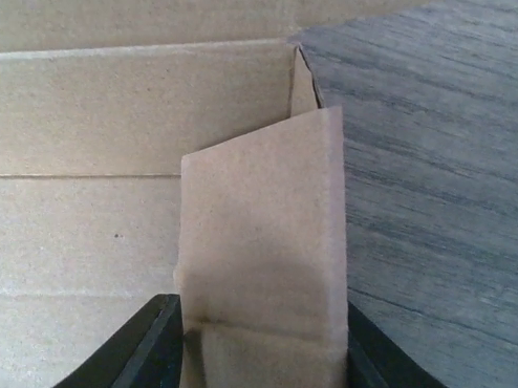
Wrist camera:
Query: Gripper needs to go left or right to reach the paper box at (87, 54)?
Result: Left
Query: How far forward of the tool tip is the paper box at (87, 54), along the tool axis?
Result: Approximately 6.6 cm
